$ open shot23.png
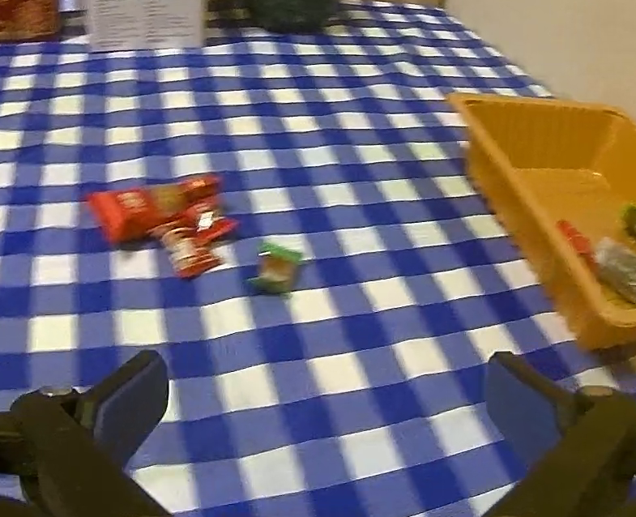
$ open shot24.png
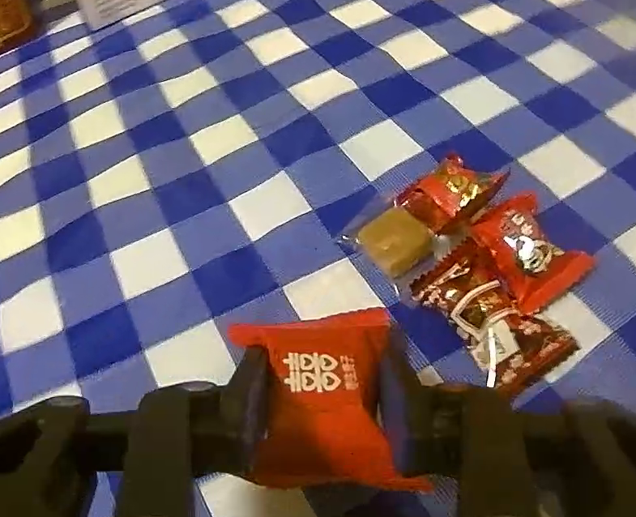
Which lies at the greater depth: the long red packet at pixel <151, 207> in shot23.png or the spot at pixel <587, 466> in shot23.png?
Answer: the long red packet at pixel <151, 207> in shot23.png
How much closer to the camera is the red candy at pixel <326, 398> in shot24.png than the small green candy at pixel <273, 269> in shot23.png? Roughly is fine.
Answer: 246 millimetres
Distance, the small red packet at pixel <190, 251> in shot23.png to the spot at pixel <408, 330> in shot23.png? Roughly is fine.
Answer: 151 millimetres
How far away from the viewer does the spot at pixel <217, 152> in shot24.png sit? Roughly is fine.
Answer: 269 millimetres
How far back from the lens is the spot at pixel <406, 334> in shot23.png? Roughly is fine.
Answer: 377 millimetres
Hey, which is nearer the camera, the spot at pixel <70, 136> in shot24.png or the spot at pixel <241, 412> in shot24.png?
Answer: the spot at pixel <241, 412> in shot24.png
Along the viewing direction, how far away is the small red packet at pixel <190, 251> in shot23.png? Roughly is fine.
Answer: 395 millimetres
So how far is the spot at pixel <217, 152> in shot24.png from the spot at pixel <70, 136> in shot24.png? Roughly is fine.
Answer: 91 millimetres
